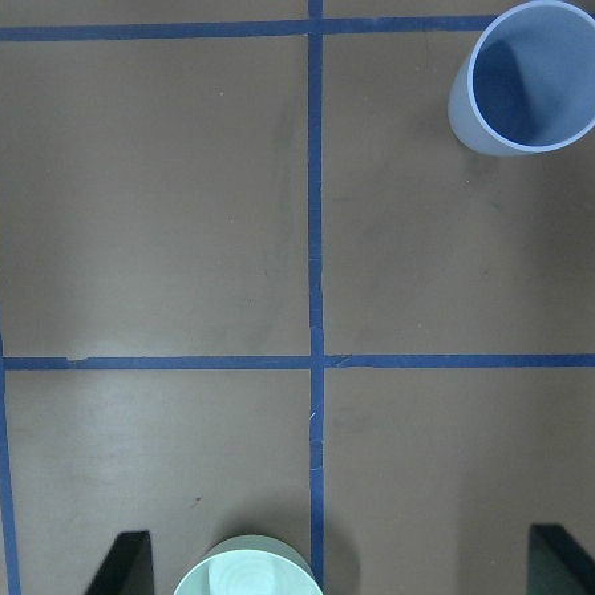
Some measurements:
Viewed through the wrist-mounted camera, the cup seen at [534, 83] is displaced vertically from the gripper's boresight by 19 cm up.
The cup seen at [534, 83] has a depth from the camera of 41 cm.
To be in line with the cup seen at [534, 83], the fingertips should slide 15 cm right.
